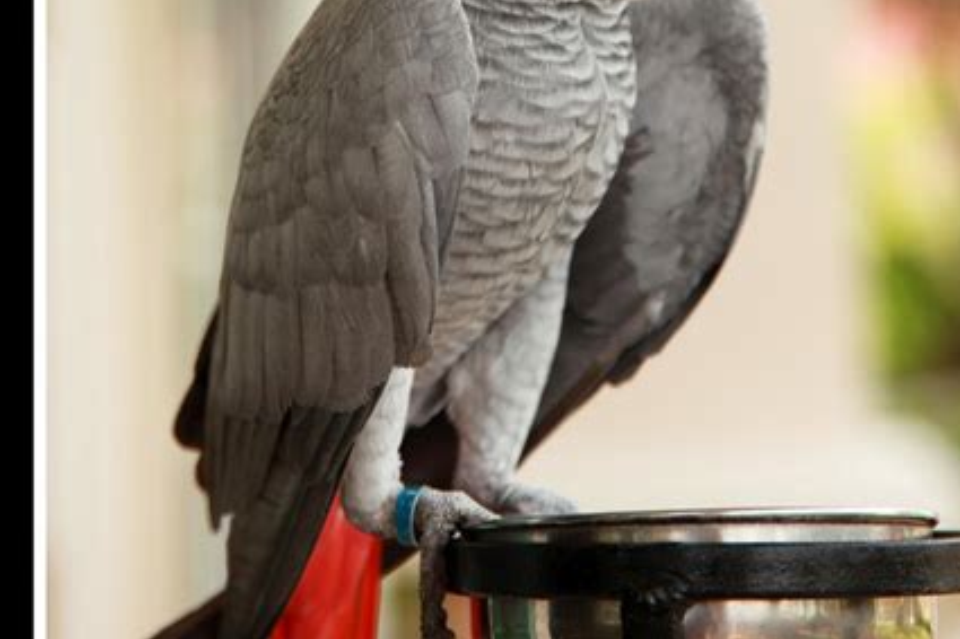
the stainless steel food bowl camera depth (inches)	28
